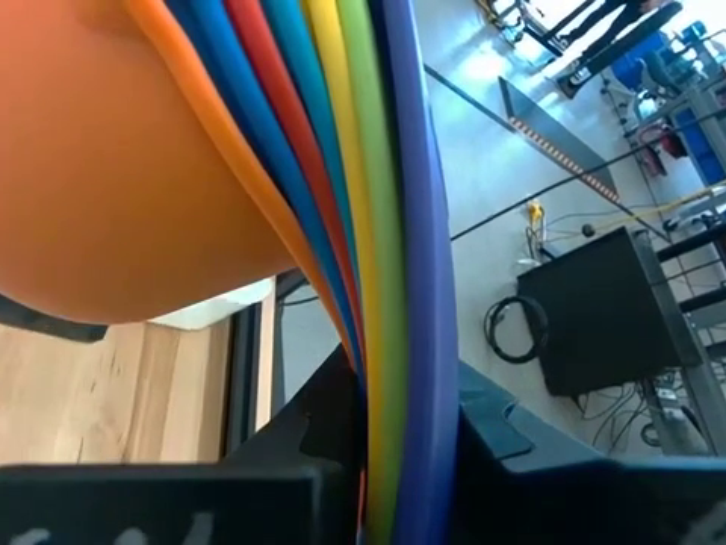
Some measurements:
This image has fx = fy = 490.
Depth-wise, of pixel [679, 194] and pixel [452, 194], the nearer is pixel [452, 194].
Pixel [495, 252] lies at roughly 8.1 ft from the camera.
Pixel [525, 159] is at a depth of 10.6 ft.
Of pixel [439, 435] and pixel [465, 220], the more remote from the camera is pixel [465, 220].
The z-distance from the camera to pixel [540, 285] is 7.5 ft.
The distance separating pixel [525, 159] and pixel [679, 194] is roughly 7.6 ft.
